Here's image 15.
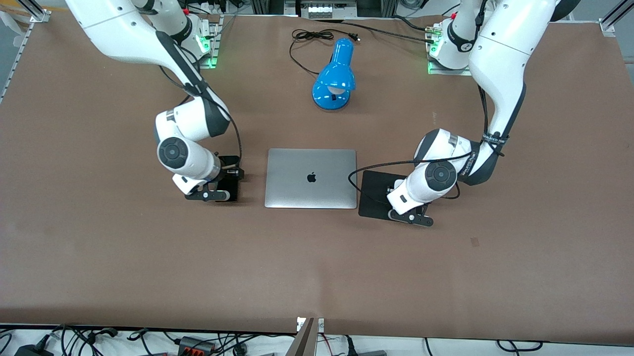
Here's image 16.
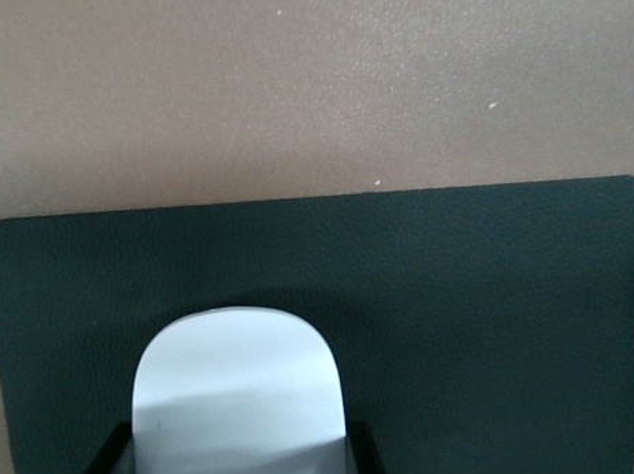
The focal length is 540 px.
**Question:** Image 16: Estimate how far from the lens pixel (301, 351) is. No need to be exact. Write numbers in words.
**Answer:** Fifteen centimetres

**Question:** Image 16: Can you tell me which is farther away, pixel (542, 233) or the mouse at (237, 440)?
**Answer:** Pixel (542, 233)

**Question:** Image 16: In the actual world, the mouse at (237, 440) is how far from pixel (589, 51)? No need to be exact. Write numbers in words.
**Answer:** Fifteen centimetres

